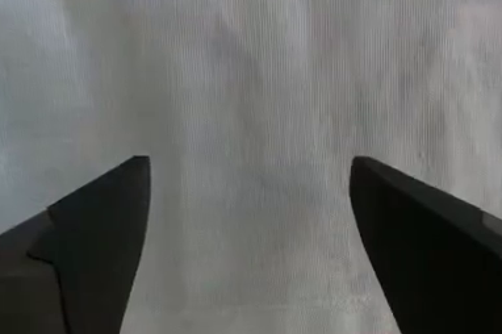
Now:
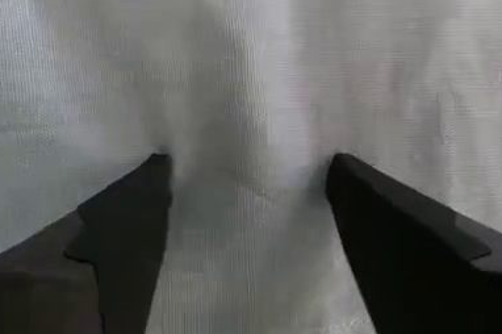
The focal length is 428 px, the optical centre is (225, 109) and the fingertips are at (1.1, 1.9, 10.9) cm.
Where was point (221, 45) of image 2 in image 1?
[242, 58]
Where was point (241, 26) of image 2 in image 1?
[259, 41]
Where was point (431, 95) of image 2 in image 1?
[434, 99]
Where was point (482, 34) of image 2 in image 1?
[480, 44]
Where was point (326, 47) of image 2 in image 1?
[338, 59]
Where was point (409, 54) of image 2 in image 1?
[414, 63]
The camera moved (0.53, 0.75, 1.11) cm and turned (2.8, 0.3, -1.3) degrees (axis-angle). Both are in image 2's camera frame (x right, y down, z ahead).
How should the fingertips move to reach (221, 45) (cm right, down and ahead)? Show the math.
In image 1: (242, 58)
Lens distortion: small
Without the rotation = (242, 58) rotated by (-2.8, -0.3, 1.3) degrees = (241, 79)
Parallax in y = 79 - 45 = 34 px
Pixels from centre = 79 - 109 = -30 px
Depth = (focal length · move down - pixels from centre · move ahead) / parallax = (428 · 0.75 - (-30) · 1.11) / 34 = (321 - (-33.3)) / 34 = 354.3 / 34 = 10.4 cm
Right of the camera = (x - centre x) · depth / focal length = (221 - 225) · 10.4 / 428 = -0.1 cm
Down from the camera = (y - centre y) · depth / focal length = (45 - 109) · 10.4 / 428 = -1.6 cm
Offset = (right, down, depth) - fingertips = (-0.1, -1.6, 10.4) - (1.1, 1.9, 10.9) = (-1.2, -3.5, -0.5) cm
Would the fingertips close on that exact spot? no
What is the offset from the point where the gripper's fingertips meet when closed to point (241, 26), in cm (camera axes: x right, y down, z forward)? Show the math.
In image 1: (259, 41)
Lens distortion: small
Without the rotation = (259, 41) rotated by (-2.8, -0.3, 1.3) degrees = (258, 63)
Parallax in y = 63 - 26 = 37 px
Pixels from centre = 63 - 109 = -46 px
Depth = (focal length · move down - pixels from centre · move ahead) / parallax = (428 · 0.75 - (-46) · 1.11) / 37 = (321 - (-51.06)) / 37 = 372.06 / 37 = 10.1 cm
Right of the camera = (x - centre x) · depth / focal length = (241 - 225) · 10.1 / 428 = 0.4 cm
Down from the camera = (y - centre y) · depth / focal length = (26 - 109) · 10.1 / 428 = -2.0 cm
Offset = (right, down, depth) - fingertips = (0.4, -2.0, 10.1) - (1.1, 1.9, 10.9) = (-0.7, -3.9, -0.8) cm
Would the fingertips close on that exact spot? no
